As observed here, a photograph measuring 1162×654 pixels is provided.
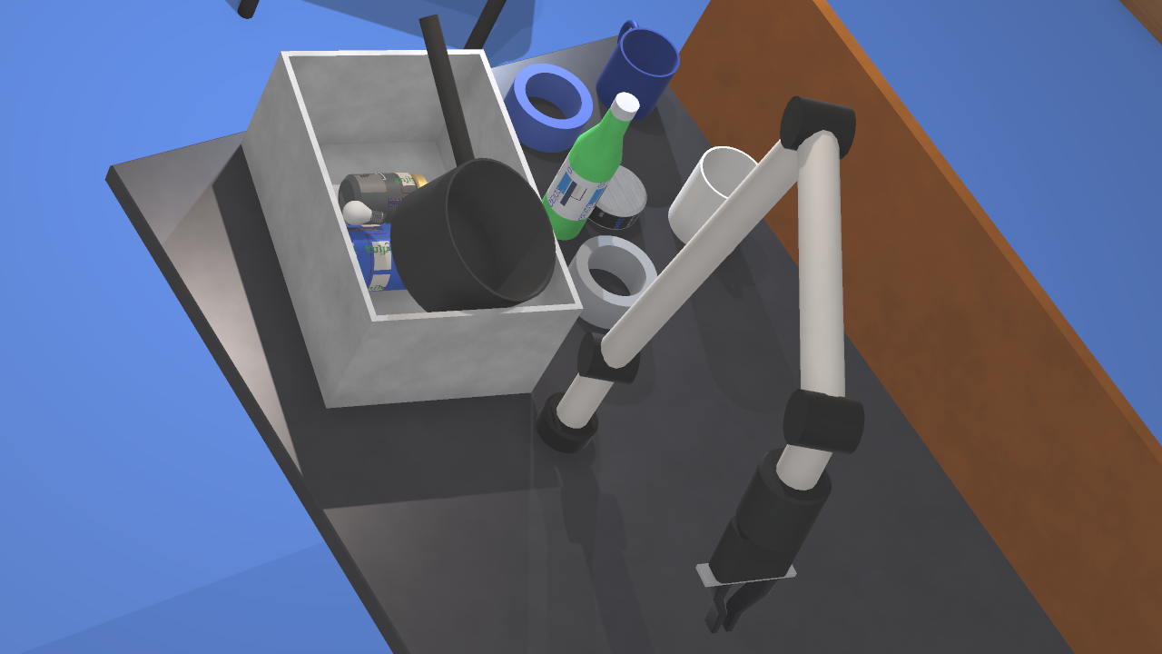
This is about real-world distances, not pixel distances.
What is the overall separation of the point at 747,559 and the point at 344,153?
97.8cm

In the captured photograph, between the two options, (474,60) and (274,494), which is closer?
(474,60)

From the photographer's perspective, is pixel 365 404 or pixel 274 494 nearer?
pixel 365 404

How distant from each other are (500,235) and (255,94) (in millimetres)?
1438

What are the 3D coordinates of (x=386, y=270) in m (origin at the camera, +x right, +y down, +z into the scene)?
(-0.224, -0.065, 3.138)

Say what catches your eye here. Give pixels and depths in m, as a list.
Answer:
- bottle [588,169]: 3.252 m

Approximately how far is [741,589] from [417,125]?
36.86 inches

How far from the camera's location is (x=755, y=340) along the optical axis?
11.070 ft

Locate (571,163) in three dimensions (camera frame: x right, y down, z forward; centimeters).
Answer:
(-1.1, -19.6, 326.7)

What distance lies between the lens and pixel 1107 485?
3.35 meters

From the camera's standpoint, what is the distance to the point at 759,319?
3.40m

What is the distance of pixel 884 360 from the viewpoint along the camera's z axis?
11.859 ft

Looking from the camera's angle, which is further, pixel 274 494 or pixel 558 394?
pixel 274 494

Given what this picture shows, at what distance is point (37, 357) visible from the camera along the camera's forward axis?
4.03m

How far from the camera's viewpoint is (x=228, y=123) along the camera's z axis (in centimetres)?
443.8

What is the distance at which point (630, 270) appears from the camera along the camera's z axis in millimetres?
3332

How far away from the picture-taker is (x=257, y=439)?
409.2cm

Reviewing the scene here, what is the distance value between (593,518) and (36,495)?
3.637 feet
